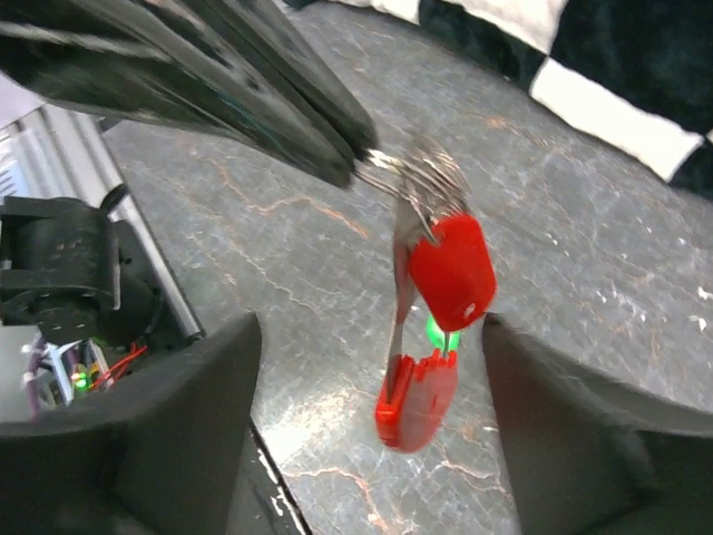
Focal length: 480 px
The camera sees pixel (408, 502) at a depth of 34.6 cm.
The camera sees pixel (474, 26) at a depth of 43.9 cm.
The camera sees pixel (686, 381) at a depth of 34.2 cm.
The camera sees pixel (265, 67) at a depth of 7.6 cm.
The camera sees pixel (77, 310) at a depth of 32.1 cm.
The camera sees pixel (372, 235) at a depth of 43.3 cm.
